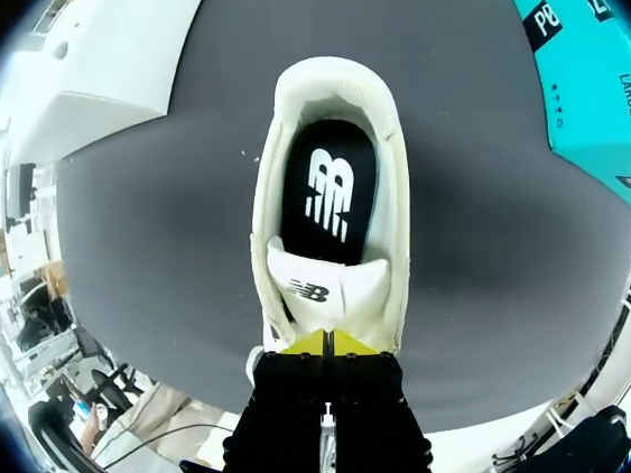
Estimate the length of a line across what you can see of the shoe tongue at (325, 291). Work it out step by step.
Actual span ≈ 4.9 cm
Edges: (275, 281), (384, 303)
Span in pixels = √((384 - 275)² + (303 - 281)²) = 111 px
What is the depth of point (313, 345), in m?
0.086
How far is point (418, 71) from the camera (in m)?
0.156
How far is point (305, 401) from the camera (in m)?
0.061
